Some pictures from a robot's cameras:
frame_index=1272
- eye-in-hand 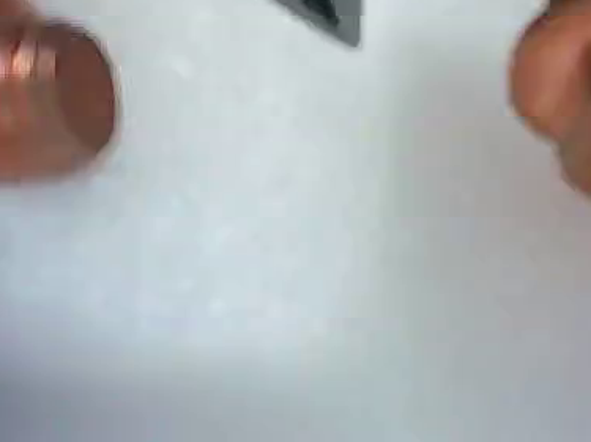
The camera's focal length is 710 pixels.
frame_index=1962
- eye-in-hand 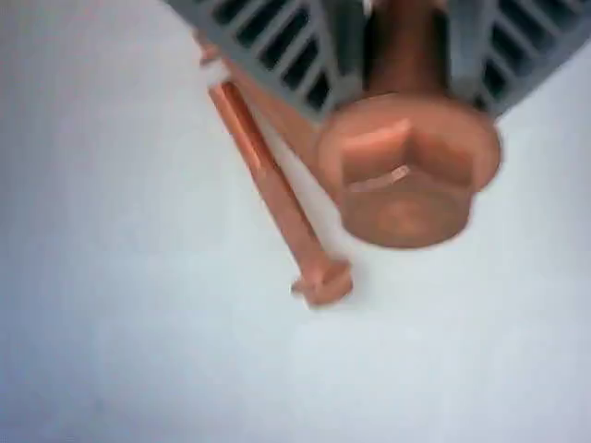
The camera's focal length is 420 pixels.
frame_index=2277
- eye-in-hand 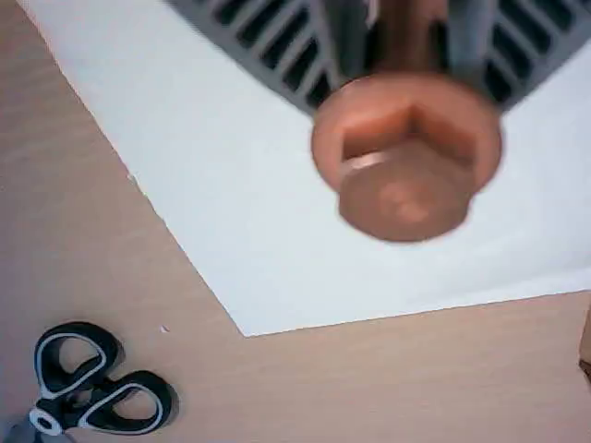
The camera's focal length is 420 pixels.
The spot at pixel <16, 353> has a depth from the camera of 0.238 m.
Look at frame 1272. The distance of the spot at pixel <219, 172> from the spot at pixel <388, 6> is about 0.053 m.
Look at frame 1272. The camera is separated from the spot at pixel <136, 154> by 0.163 m.
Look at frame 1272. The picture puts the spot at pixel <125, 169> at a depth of 0.164 m.
